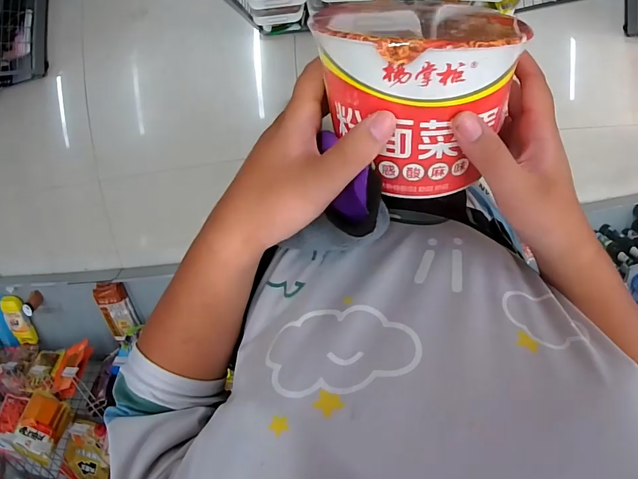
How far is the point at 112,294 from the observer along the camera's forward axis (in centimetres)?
130.3

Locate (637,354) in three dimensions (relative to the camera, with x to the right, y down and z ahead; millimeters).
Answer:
(266, 114, 269)

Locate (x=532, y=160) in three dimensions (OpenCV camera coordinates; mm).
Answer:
(134, -49, 230)

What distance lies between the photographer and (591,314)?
0.848ft

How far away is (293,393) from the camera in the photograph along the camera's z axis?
21.8cm

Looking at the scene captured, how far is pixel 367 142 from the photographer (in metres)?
0.220

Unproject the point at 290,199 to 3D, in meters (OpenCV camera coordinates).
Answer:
(-0.017, -0.023, 0.246)

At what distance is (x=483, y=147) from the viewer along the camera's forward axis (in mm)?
216

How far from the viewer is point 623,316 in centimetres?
26.1

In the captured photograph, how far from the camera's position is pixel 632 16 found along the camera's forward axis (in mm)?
1164

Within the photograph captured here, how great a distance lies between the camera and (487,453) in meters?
0.167

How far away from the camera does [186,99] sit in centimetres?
138.0
